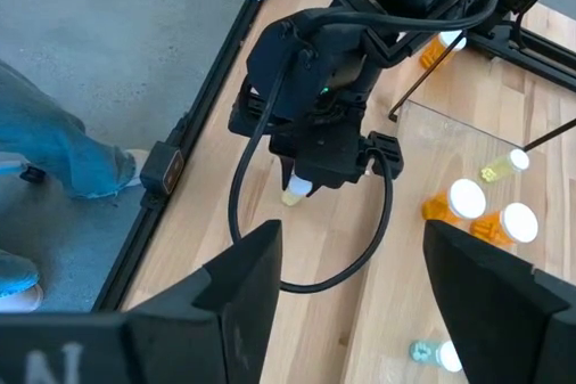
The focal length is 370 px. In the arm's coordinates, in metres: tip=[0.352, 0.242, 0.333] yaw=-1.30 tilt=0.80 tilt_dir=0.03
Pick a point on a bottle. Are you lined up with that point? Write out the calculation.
Bottle: pixel (299, 190)
Going straight down, the gripper lands at: (248, 310)
Error right in the image ≈ 0.042 m
Error up in the image ≈ 0.122 m
Image right, in the arm's axes = (cos(yaw), sin(yaw)) = (cos(-1.30), sin(-1.30)) = (0.267, -0.964)
Image up, in the arm's axes = (-sin(yaw), cos(yaw)) = (0.964, 0.267)
Move = error right × image right + error up × image up = 0.042 × (0.267, -0.964) + 0.122 × (0.964, 0.267) = (0.129, -0.008) m
New position = tip + move = (0.352, 0.242) + (0.129, -0.008) = (0.481, 0.234) m
Length of the move = √(0.129² + (-0.008)²) = 0.129 m
Lined up (within 0.02 m)? 0.129 ≥ 0.02, so no
